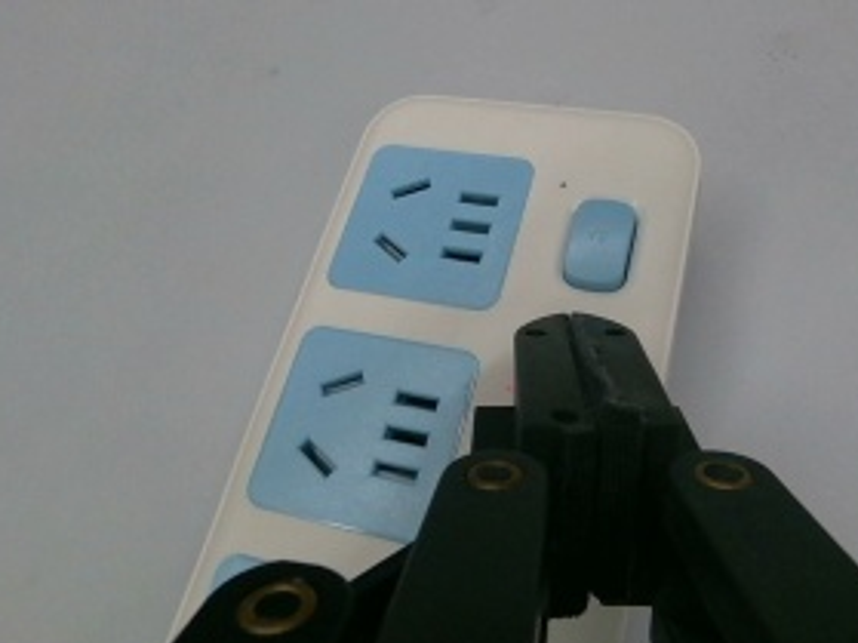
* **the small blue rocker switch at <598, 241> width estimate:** 1.2 cm
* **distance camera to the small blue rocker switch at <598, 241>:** 12.4 cm
